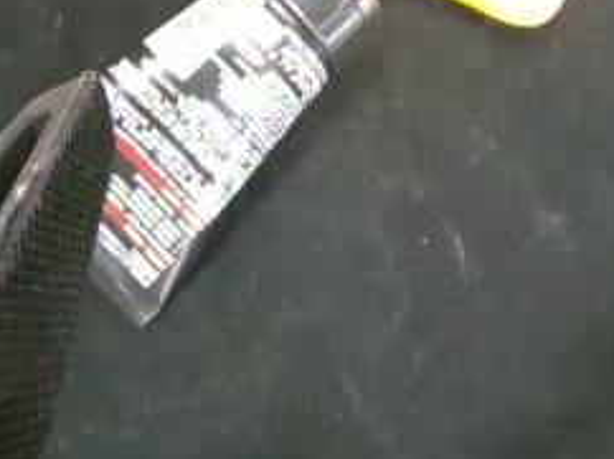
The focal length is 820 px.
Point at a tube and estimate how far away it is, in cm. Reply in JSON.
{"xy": [219, 82], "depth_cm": 25.9}
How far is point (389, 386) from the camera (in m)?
0.279
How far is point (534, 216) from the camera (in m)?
0.321
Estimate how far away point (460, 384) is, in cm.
28.9
